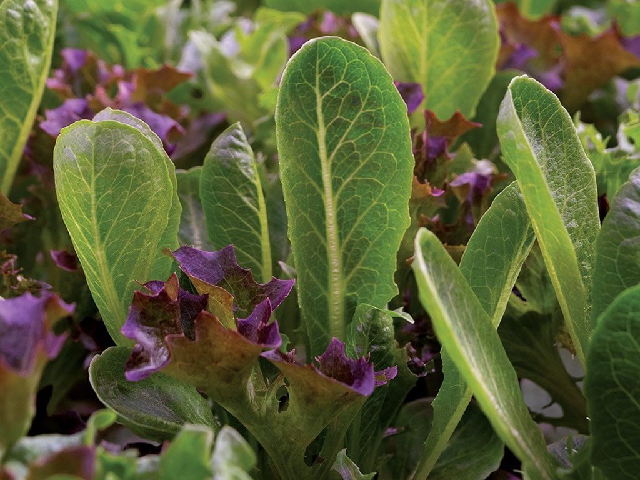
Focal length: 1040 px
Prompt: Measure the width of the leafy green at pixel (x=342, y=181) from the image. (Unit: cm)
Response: 4.0 centimetres.

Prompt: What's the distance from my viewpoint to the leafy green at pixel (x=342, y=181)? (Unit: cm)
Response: 33.5 centimetres.

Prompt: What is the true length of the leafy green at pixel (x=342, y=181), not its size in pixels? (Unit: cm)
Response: 9.5 centimetres.

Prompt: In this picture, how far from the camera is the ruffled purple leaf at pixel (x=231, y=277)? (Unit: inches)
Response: 12.8 inches.

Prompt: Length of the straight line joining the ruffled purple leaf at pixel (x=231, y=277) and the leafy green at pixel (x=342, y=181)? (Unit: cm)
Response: 4.7 centimetres.

